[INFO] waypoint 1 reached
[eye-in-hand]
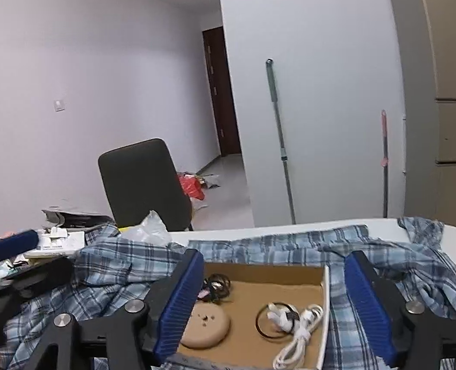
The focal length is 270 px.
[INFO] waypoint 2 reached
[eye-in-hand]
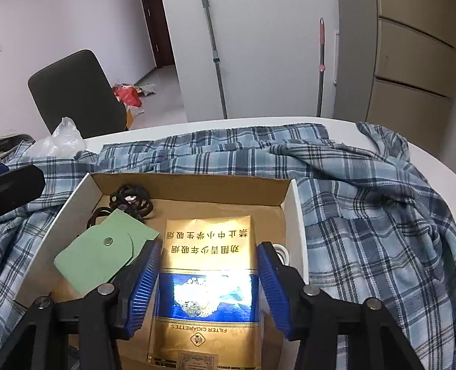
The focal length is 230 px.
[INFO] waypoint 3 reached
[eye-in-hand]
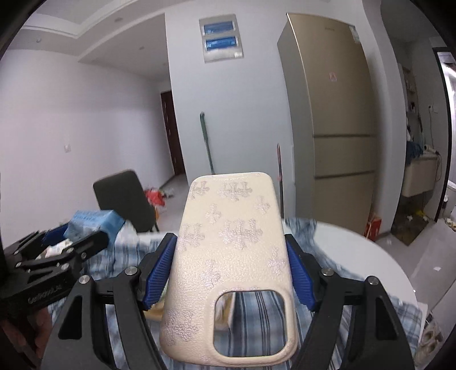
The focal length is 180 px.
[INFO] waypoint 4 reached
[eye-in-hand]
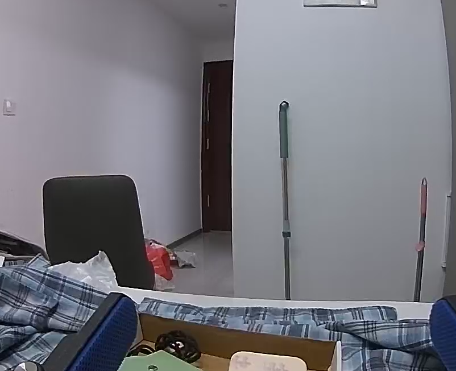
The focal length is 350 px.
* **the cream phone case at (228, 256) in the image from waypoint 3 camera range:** 0.3 ft
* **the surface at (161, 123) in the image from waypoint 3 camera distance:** 12.3 ft
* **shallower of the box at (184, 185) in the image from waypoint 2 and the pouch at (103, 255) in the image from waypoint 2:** the pouch
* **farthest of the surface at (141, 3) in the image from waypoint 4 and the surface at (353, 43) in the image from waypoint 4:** the surface at (141, 3) in the image from waypoint 4
